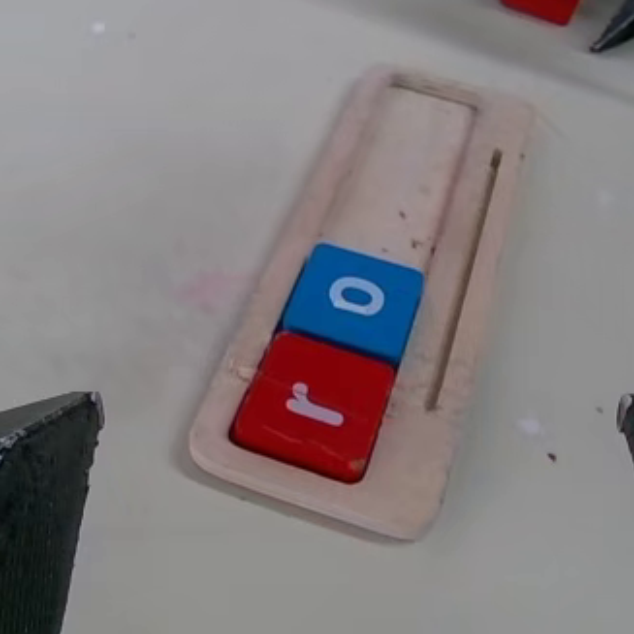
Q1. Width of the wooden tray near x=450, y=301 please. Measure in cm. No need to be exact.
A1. About 6 centimeters.

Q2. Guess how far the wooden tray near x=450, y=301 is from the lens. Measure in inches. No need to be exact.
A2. About 8 inches.

